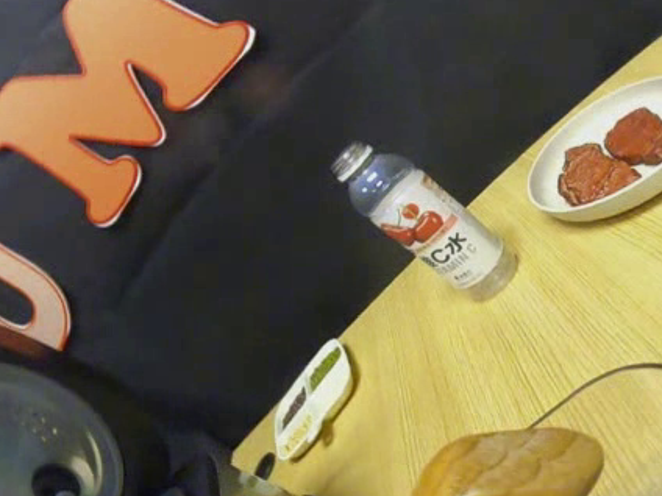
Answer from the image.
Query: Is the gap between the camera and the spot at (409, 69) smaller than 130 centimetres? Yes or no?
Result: Yes
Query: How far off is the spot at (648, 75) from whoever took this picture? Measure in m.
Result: Roughly 0.473 metres.
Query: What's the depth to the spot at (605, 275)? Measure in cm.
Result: Roughly 32.1 centimetres.
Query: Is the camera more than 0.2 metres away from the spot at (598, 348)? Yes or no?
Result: Yes
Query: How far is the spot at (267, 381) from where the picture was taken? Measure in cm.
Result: I'd estimate 79.4 centimetres.
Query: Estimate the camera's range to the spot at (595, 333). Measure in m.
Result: It's about 0.290 metres away.
